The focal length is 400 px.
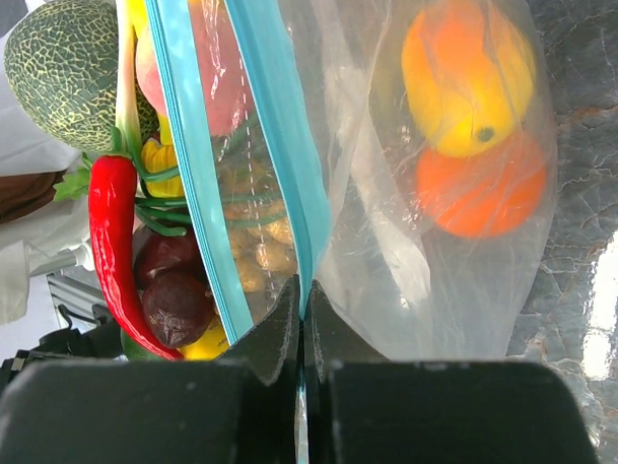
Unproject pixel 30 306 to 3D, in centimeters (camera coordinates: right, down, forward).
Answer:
(-60.9, 16.2, 85.8)

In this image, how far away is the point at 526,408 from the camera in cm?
3.1

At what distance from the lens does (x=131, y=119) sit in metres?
0.287

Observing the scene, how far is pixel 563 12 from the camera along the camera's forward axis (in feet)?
0.781

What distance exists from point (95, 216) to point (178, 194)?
5.7cm

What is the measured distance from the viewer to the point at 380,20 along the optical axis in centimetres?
29.2

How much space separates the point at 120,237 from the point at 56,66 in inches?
5.03

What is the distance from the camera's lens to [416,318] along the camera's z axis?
0.331m

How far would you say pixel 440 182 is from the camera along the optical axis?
298mm

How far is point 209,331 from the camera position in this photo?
0.982ft

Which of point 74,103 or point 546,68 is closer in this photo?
point 546,68

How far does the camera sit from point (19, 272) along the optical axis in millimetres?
410

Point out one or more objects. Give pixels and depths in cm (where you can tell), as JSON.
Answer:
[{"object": "bag", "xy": [392, 283], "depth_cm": 32.2}, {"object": "zipper", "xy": [281, 141]}]

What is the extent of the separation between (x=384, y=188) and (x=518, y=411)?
0.935ft

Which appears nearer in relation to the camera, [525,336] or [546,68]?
[546,68]

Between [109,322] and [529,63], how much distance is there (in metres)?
0.718

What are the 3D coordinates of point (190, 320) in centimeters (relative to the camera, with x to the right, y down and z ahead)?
(-8.0, 6.0, 26.8)
